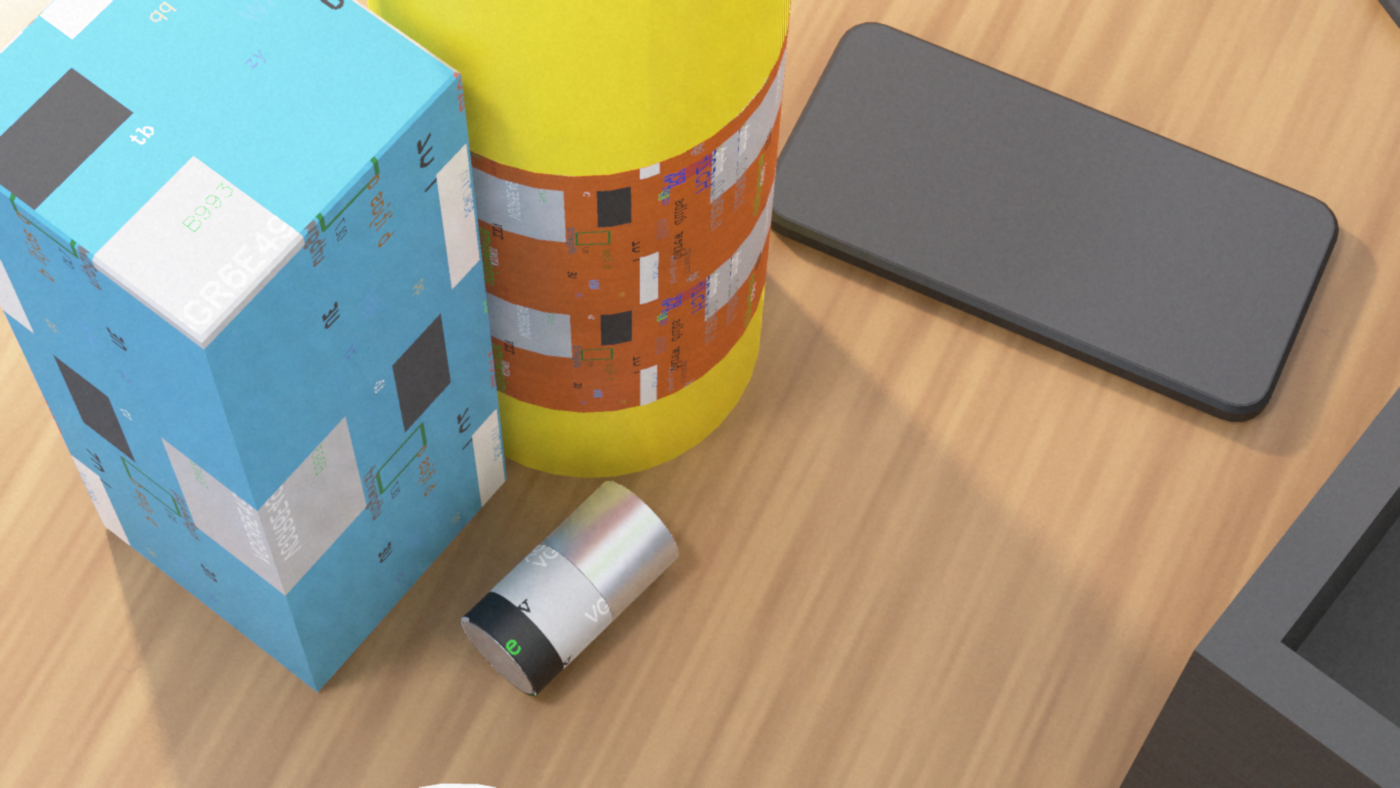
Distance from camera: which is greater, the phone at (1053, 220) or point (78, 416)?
Of the phone at (1053, 220) and point (78, 416), the one with the larger depth is the phone at (1053, 220).
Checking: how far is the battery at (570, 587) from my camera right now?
Measured from the camera, the battery at (570, 587) is 65.6 cm away.
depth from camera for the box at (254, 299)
The box at (254, 299) lies at roughly 50.1 cm from the camera.
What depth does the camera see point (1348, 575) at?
Point (1348, 575) is at a depth of 64.9 cm.
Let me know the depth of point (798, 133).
Point (798, 133) sits 73.0 cm from the camera.
